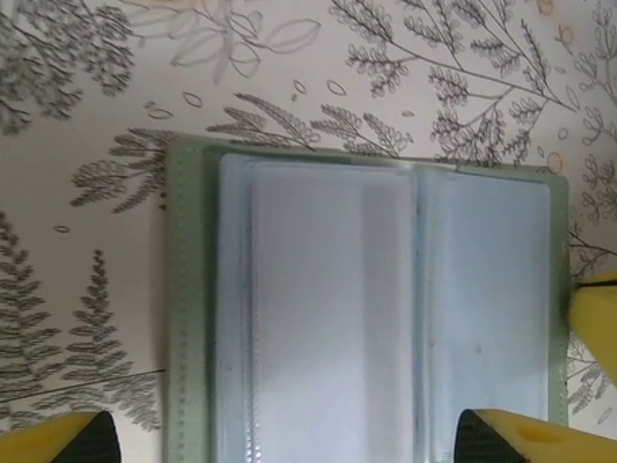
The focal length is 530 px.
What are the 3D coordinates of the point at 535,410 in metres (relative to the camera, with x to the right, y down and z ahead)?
(0.086, 0.068, 0.203)

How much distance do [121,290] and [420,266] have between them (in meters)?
0.09

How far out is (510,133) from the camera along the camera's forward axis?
0.21 metres

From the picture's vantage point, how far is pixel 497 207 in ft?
0.63

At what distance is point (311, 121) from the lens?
16.3cm

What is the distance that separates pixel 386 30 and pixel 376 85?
2.0 centimetres

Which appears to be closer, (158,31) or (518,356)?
(158,31)

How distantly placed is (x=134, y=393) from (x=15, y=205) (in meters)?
0.06

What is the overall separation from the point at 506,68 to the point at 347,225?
0.10m

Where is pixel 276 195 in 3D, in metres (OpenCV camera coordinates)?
(-0.009, -0.010, 0.146)

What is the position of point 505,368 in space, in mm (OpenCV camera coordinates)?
(71, 49, 192)

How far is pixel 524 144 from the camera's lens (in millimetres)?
211

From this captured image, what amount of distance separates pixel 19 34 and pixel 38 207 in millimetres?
42

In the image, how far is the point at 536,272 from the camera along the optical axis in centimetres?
20.2

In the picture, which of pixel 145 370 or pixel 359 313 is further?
pixel 359 313

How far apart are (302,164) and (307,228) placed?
21 mm

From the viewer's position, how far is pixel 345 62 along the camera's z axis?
17.0cm

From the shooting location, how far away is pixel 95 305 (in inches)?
5.10

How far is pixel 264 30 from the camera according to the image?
6.14 inches

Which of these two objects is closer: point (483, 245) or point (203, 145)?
point (203, 145)

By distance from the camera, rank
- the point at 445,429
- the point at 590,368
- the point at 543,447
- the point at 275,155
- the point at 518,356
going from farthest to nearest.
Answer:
1. the point at 590,368
2. the point at 518,356
3. the point at 445,429
4. the point at 275,155
5. the point at 543,447

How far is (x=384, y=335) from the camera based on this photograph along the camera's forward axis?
164 mm

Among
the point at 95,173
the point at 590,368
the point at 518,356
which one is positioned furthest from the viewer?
the point at 590,368
